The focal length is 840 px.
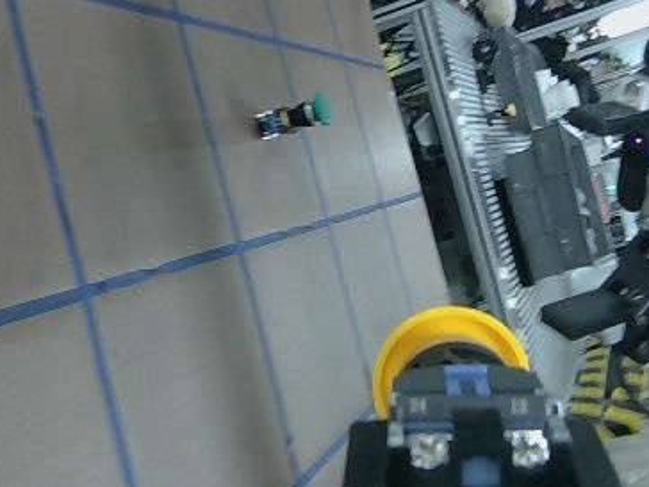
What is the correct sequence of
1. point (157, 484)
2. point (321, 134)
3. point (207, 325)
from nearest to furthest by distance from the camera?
point (157, 484) → point (207, 325) → point (321, 134)

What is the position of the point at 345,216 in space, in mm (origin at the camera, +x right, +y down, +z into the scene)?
(27, -35, 1094)

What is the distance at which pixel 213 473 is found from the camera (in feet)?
2.295

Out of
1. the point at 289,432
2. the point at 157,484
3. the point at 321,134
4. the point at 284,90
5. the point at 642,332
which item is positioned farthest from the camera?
the point at 321,134

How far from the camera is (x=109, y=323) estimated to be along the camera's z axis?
2.068 ft

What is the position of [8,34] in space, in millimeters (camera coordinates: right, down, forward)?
(-223, -148, 605)

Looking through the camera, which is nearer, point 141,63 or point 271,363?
point 141,63

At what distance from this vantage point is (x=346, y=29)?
4.187 ft

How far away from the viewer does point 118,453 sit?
606 mm

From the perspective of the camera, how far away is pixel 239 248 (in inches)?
32.47

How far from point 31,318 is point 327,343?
0.435m

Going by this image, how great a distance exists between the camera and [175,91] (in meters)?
0.790

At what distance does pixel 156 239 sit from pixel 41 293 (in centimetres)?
14.1

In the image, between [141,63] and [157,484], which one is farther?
[141,63]

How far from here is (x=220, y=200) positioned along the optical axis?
81.5 cm

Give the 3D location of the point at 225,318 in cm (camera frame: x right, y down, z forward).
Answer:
(-8.8, 6.6, 77.4)

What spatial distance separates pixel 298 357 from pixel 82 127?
0.342m

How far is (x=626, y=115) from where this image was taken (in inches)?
14.08

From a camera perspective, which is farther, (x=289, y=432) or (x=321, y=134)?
(x=321, y=134)

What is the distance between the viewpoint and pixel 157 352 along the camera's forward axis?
2.205 feet

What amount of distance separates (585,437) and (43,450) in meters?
0.469

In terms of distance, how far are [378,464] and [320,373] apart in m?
0.788

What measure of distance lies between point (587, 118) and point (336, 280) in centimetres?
65.2
